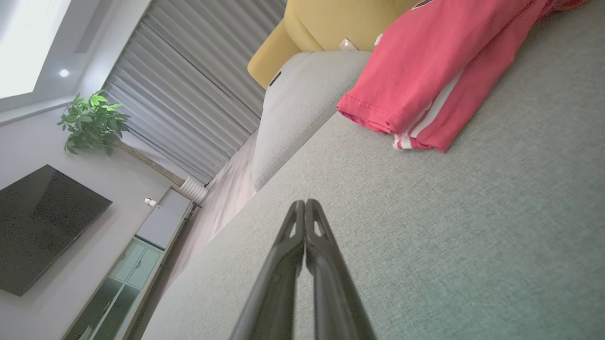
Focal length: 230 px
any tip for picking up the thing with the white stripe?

pinch a loose fold and lift gently

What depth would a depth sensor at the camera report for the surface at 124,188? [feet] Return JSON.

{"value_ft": 9.7}

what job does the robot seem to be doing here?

probably picking up clothes from the sofa

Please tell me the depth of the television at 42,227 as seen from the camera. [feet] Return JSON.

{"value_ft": 6.3}

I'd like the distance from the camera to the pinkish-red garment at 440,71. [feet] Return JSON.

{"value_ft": 0.6}

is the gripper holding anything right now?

no, its fingers are closed together with nothing visible between them.

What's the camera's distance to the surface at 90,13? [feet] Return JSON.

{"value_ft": 8.7}

